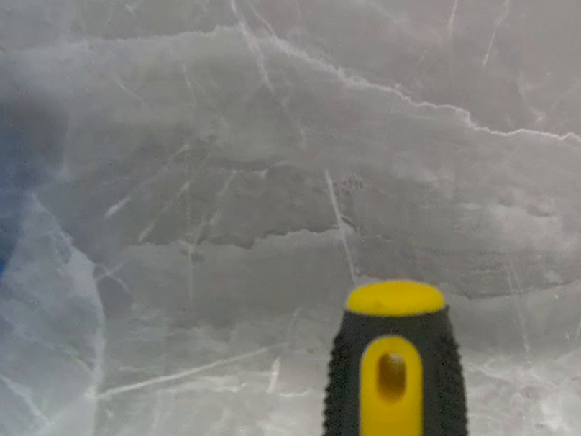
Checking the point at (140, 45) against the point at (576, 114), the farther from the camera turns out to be the point at (140, 45).
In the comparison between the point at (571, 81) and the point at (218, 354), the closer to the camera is the point at (571, 81).
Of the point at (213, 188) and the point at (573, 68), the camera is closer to the point at (573, 68).
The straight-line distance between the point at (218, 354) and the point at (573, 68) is 6.4 inches.
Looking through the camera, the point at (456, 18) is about 6.8 inches away.
